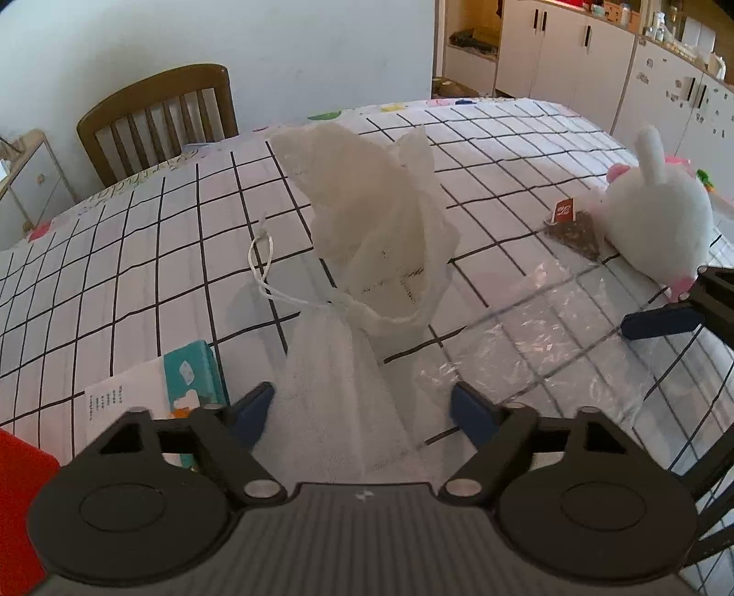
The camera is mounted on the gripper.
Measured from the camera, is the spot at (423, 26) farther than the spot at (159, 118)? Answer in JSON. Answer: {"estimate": true}
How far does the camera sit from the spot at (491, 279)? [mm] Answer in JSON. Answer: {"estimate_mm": 203}
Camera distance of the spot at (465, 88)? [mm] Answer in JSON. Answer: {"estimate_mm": 2288}
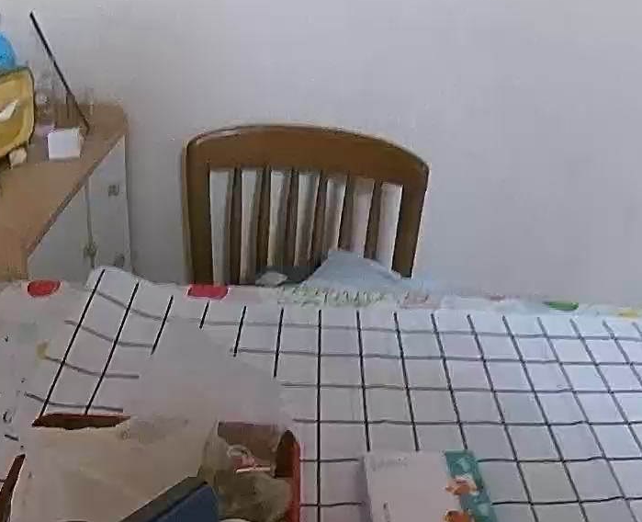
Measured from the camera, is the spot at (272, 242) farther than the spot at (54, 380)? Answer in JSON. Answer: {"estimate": true}
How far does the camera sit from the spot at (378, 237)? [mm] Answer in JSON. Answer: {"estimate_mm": 1285}
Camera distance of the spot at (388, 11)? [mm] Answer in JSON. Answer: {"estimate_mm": 1236}
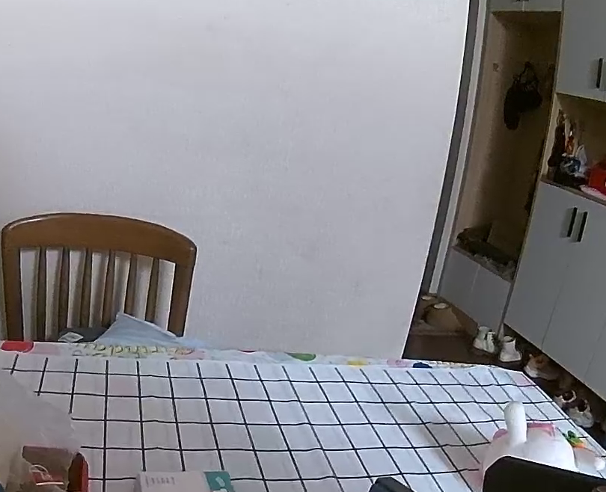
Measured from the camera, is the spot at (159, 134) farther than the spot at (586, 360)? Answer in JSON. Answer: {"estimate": false}
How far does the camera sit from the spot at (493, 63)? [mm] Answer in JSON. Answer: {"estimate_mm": 3173}
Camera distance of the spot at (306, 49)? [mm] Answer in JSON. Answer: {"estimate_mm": 1340}
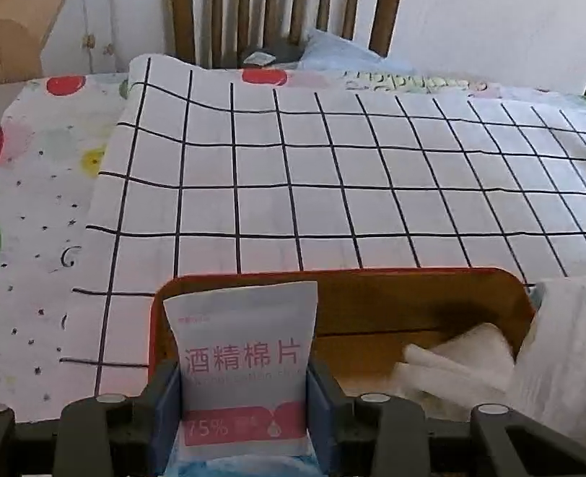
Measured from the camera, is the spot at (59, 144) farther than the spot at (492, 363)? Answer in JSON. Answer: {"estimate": true}
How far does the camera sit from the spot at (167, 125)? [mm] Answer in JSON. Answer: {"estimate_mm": 401}
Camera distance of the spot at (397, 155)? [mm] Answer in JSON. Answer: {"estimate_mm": 421}
